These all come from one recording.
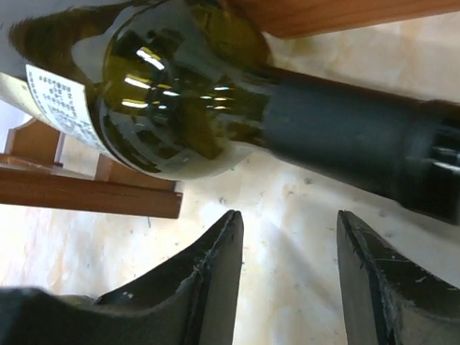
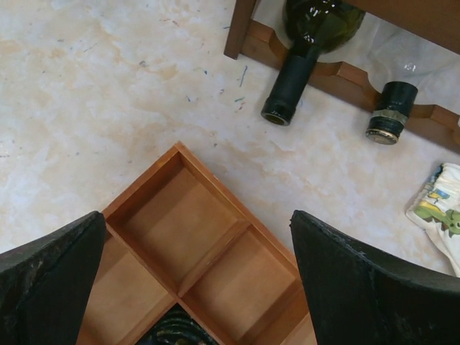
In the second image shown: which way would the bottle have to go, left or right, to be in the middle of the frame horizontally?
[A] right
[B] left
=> [B]
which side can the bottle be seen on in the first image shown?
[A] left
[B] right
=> [A]
